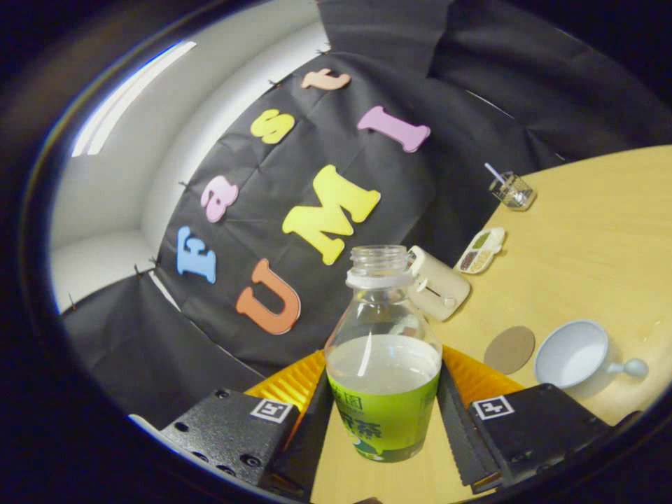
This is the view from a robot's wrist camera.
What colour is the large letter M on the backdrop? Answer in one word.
Yellow
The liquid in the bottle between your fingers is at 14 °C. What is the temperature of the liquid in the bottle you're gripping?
14 °C
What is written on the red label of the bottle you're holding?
The bottle's label is green, not red.
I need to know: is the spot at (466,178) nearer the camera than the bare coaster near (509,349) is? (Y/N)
N
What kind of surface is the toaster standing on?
It is standing on a light wood-coloured tabletop.
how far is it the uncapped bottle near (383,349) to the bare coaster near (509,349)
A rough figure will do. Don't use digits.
thirty centimetres
